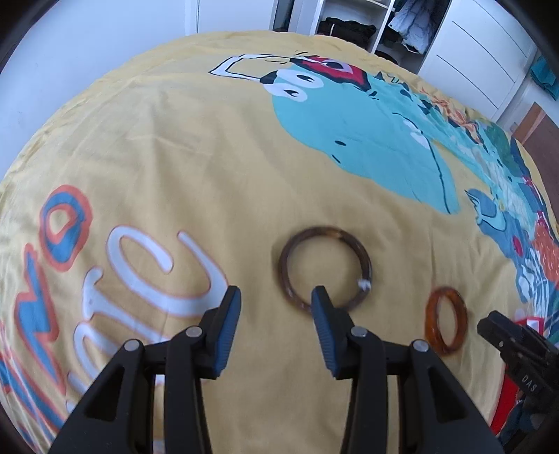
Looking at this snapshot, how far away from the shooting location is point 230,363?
0.125 metres

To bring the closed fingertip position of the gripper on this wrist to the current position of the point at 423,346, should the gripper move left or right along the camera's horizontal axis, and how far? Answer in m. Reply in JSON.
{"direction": "right", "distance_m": 0.058}

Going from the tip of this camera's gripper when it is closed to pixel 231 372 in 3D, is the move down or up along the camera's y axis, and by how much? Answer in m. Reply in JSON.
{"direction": "down", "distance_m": 0.057}

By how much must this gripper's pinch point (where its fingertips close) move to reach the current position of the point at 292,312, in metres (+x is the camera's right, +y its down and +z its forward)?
(0.012, 0.021, 0.019)

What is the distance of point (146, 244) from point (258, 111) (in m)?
0.202

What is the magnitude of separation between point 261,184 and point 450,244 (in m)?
0.225

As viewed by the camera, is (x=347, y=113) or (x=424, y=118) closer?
(x=347, y=113)

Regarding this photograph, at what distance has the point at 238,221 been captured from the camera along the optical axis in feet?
0.553

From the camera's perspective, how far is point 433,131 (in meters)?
0.330

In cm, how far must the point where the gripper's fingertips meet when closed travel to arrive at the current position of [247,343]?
4.4

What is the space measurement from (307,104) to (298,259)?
0.233 metres

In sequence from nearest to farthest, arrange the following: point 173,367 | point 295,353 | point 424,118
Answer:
point 173,367, point 295,353, point 424,118

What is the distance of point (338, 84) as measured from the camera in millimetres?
331

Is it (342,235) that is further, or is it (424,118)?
(424,118)

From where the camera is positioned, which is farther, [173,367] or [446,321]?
[446,321]

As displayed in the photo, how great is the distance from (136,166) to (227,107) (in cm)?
13.5

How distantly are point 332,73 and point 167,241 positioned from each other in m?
0.466

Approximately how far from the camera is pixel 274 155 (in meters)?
0.205

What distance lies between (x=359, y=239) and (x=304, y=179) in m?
0.076

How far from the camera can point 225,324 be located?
0.084 meters

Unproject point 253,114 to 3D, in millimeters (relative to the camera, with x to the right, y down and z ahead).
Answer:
(-28, -148, 232)

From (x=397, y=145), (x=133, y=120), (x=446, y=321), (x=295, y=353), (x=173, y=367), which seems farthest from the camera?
(x=397, y=145)

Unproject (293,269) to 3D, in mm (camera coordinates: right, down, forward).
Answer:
(13, 26, 162)

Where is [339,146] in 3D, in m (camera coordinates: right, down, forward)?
(0.074, -0.106, 0.231)

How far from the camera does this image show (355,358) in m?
0.066

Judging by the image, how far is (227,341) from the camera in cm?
8.1

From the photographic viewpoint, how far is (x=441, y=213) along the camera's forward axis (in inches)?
7.91
